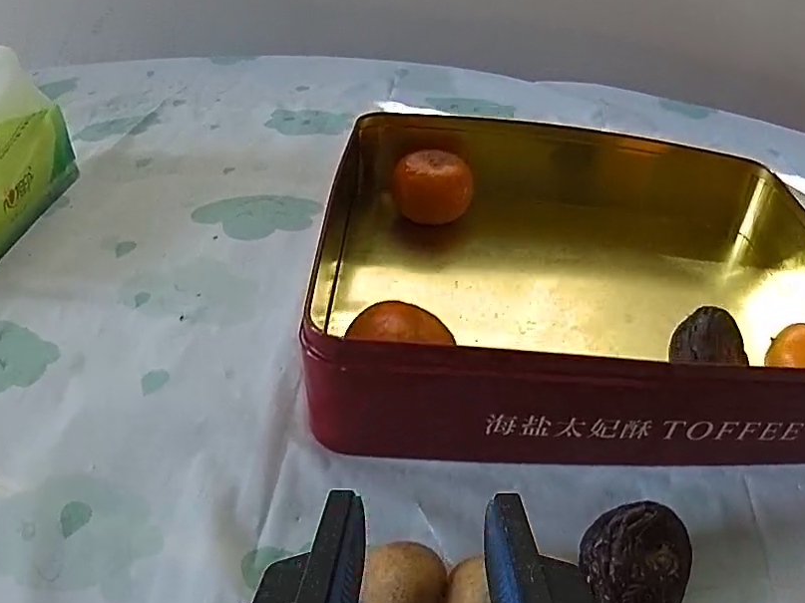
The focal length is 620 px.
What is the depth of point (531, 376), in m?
0.179
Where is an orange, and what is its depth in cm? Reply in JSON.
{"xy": [431, 185], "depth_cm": 29.5}
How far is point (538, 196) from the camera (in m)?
0.333
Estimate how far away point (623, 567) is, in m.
0.153
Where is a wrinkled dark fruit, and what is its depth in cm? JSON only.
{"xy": [636, 545], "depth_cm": 15.7}
